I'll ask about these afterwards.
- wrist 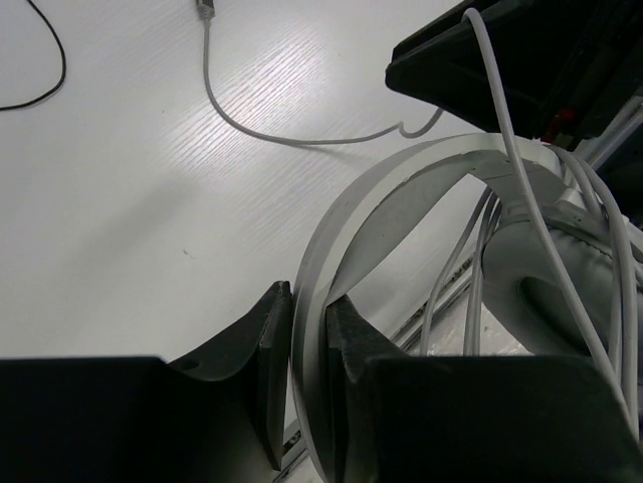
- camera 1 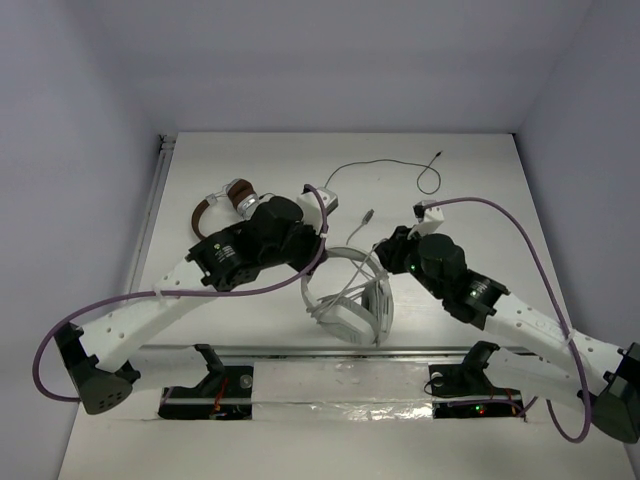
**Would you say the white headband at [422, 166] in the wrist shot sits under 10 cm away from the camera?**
No

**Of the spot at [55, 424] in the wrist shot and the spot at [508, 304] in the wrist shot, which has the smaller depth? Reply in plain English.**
It looks like the spot at [55, 424] in the wrist shot is nearer.

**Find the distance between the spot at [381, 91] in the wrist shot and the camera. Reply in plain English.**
It's roughly 40.5 cm from the lens.

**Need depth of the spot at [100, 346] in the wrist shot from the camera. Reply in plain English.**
Approximately 35.1 cm.

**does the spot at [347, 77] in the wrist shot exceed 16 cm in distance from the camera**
Yes

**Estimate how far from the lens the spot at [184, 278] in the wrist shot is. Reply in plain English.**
Maybe 36.6 cm.

